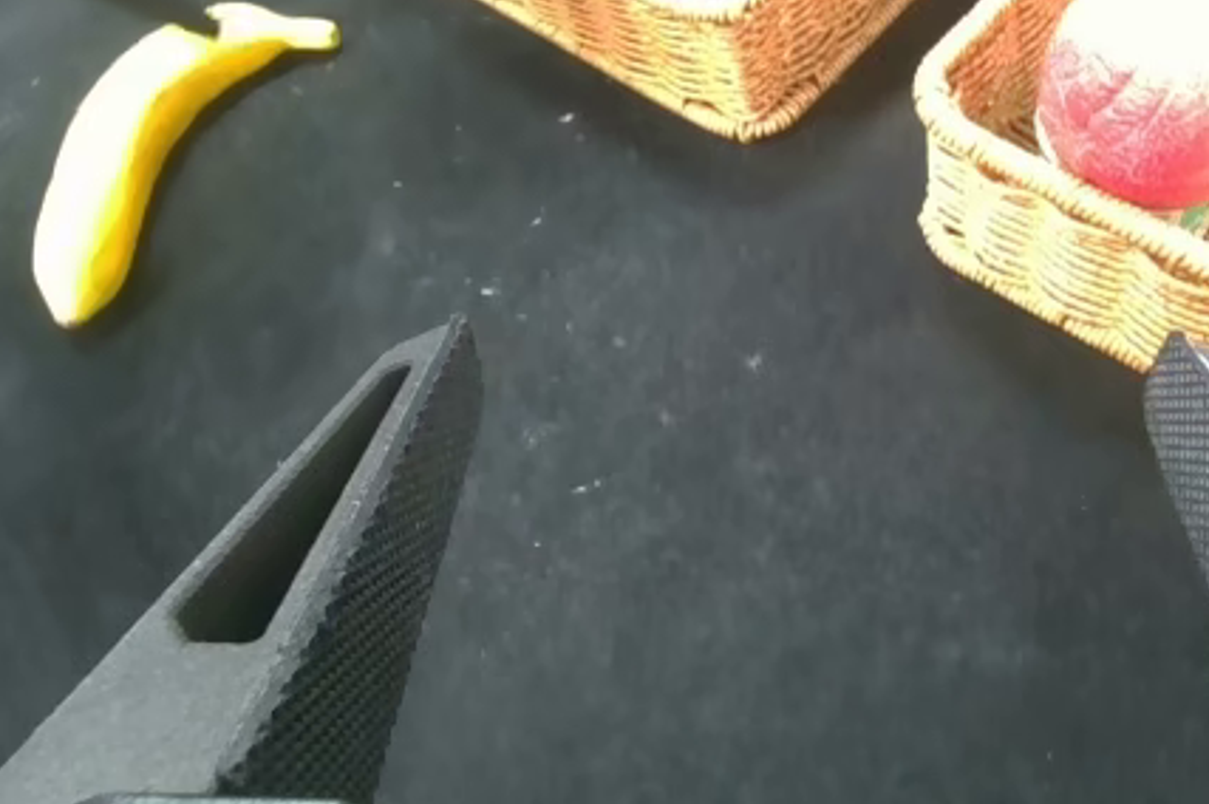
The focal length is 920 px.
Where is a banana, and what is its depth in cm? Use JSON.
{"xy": [128, 151], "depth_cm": 41.9}
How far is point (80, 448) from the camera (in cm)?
37.0
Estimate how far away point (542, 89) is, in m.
0.416
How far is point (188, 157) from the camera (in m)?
0.442
